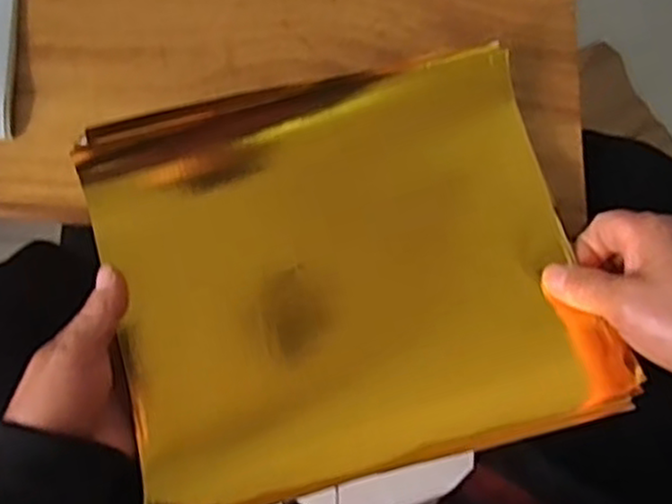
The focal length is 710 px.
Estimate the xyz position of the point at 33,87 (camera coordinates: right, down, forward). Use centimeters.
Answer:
(-18.4, -10.2, 41.4)

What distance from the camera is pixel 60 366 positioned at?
0.345m

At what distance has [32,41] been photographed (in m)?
0.420

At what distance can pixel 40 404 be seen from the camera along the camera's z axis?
13.48 inches

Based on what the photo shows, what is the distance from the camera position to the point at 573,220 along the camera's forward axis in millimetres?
429

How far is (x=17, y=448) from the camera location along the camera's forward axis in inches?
12.99

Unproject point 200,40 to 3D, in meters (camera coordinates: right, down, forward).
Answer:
(-0.085, -0.134, 0.430)

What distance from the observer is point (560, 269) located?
39.5cm

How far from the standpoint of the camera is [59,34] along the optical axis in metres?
0.422

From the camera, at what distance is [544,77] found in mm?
448

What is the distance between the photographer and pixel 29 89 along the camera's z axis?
414 millimetres

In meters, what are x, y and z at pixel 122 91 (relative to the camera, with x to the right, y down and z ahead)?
(-0.131, -0.100, 0.419)
